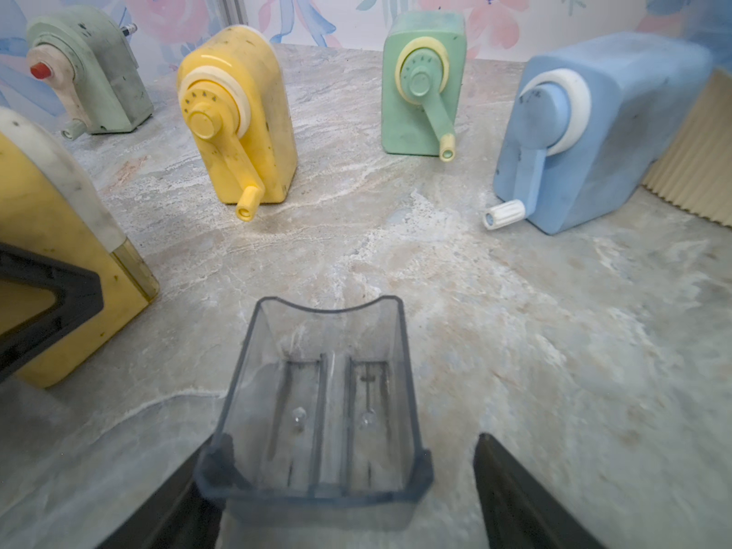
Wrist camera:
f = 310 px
real distance the spot at pixel x=504, y=188 to the scuffed yellow pencil sharpener at x=17, y=228 ... 9.3 inches.
the marble tabletop at x=555, y=357 distance from viewpoint ... 5.3 inches.
the table at x=602, y=333 / the marble tabletop at x=555, y=357 distance ... 1.1 inches.
distance from camera to the table at x=602, y=333 ... 5.6 inches.
